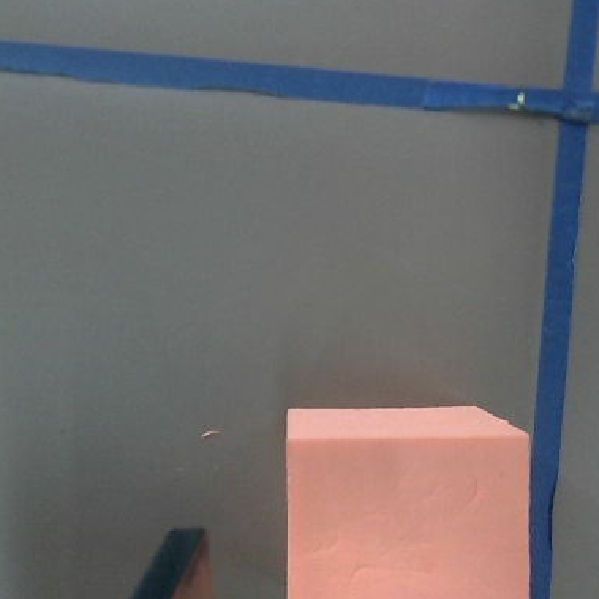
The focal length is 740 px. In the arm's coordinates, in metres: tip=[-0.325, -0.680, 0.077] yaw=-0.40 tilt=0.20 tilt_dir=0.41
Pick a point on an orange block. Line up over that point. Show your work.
Orange block: at (406, 500)
Going straight down, the gripper lands at: (412, 521)
Offset right in the picture ≈ -0.001 m
Offset up in the picture ≈ 0.006 m
Picture right, in the arm's axes = (cos(yaw), sin(yaw)) = (cos(-0.40), sin(-0.40)) = (0.921, -0.389)
Picture up, in the arm's axes = (-sin(yaw), cos(yaw)) = (0.389, 0.921)
Move = offset right * picture right + offset up * picture up = -0.001 * (0.921, -0.389) + 0.006 * (0.389, 0.921) = (0.001, 0.006) m
New position = tip + move = (-0.325, -0.680) + (0.001, 0.006) = (-0.324, -0.674) m
Distance to move = sqrt(0.001^2 + 0.006^2) = 0.006 m
Already lined up (within 0.02 m)? 0.006 < 0.02, so yes
